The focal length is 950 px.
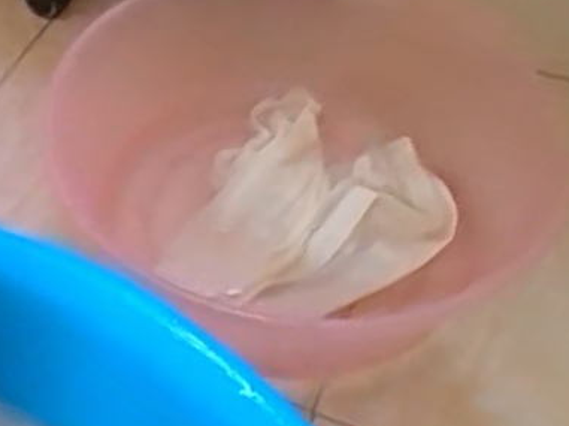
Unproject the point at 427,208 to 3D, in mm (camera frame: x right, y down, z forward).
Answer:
(88, -4, 616)

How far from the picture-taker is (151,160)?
646mm

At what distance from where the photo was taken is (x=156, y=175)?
63.6 cm

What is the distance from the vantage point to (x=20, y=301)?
373 millimetres

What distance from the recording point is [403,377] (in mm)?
573

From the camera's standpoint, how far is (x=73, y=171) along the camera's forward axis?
0.652m

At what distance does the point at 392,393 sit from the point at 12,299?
0.864 ft

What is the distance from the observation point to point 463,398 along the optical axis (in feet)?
1.849

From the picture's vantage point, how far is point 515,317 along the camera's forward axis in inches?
23.59

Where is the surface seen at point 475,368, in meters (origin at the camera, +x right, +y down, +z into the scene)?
(0.108, 0.088, 0.576)

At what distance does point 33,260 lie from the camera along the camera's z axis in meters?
0.373

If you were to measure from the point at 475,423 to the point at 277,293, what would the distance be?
128mm

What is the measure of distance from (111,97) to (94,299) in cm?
33.5

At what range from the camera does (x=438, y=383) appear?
0.569 meters

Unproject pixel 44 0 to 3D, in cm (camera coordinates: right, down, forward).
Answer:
(-19.2, -17.0, 73.5)
